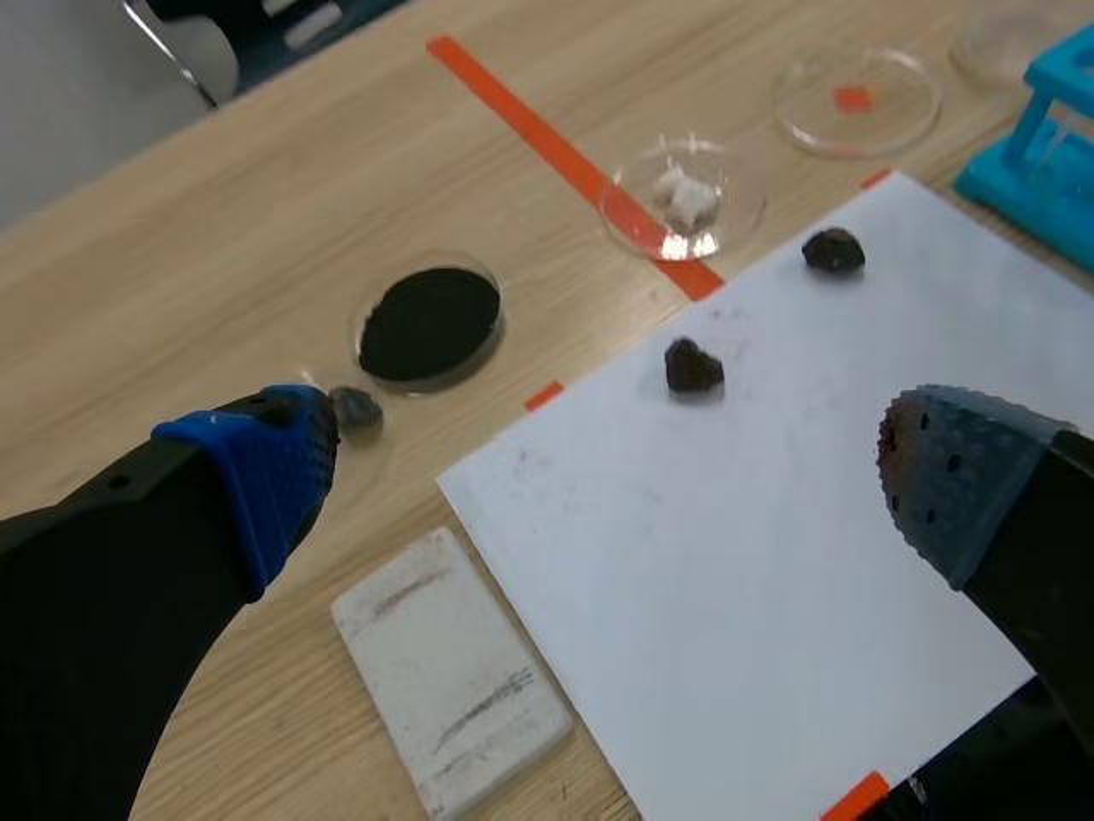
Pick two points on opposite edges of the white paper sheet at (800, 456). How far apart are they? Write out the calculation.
Real span ~ 21.2 cm
Endpoints: (699, 303), (975, 720)
Apparent span = sqrt((975 - 699)**2 + (720 - 303)**2) = 500 px
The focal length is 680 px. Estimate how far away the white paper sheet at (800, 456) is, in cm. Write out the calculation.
Distance = focal length * real span / apparent span = 680 * 21.2 / 500 = 28.8 cm
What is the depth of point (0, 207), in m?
0.96
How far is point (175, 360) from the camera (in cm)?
39.9
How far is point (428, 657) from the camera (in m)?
0.28
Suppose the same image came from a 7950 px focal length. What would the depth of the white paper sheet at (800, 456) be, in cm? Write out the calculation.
Distance = focal length * real span / apparent span = 7950 * 21.2 / 500 = 337.1 cm
